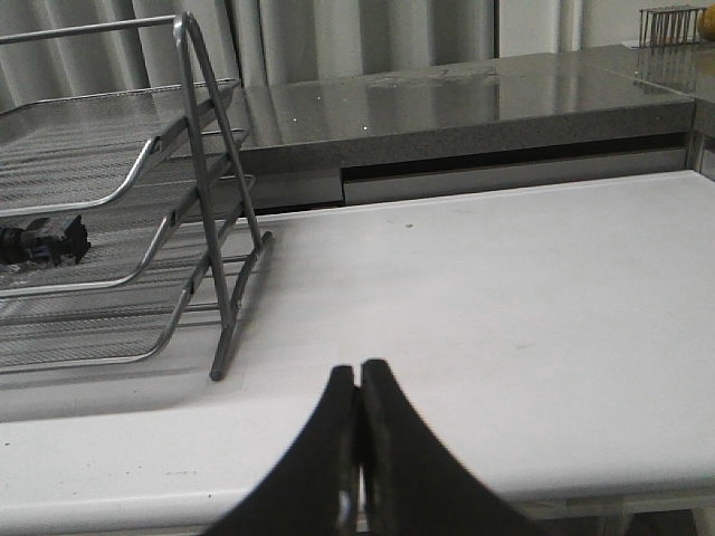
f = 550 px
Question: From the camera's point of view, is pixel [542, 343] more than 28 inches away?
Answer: no

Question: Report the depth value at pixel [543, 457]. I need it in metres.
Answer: The camera sees pixel [543, 457] at a depth of 0.34 metres.

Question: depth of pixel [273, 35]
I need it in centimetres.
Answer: Pixel [273, 35] has a depth from the camera of 124 centimetres.

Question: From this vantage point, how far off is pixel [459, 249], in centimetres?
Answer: The depth of pixel [459, 249] is 61 centimetres.

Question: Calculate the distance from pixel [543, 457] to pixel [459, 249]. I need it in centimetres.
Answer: In the real scene, pixel [543, 457] and pixel [459, 249] are separated by 30 centimetres, point to point.

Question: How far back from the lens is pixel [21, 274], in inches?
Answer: The camera sees pixel [21, 274] at a depth of 18 inches.

